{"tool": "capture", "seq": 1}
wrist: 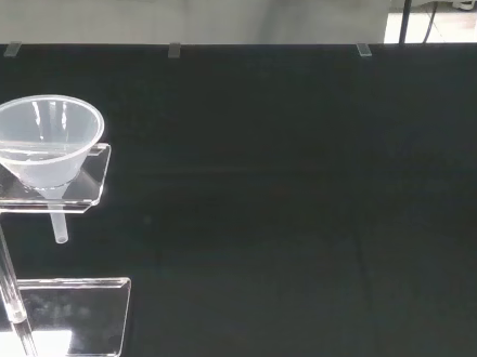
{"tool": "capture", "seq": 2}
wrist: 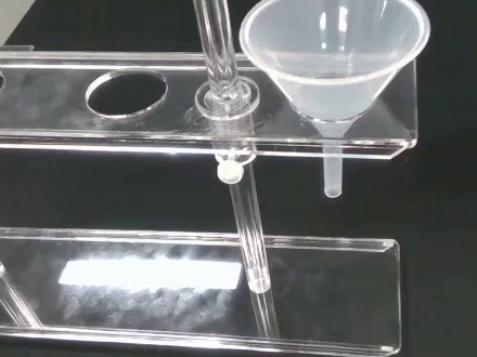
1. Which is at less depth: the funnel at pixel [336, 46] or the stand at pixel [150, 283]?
the funnel
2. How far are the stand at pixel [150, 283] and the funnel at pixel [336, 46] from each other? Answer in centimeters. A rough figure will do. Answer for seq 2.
24 cm
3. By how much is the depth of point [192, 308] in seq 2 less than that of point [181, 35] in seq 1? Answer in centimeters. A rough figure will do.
60 cm
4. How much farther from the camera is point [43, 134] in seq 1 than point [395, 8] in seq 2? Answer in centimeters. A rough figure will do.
18 cm
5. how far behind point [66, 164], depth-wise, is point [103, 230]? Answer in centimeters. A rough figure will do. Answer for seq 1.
25 cm
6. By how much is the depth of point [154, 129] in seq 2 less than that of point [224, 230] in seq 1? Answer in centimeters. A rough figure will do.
38 cm
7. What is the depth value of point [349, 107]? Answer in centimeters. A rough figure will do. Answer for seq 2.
32 cm
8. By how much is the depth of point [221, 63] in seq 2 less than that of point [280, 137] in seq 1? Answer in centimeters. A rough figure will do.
52 cm
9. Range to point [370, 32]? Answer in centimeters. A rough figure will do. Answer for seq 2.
33 cm
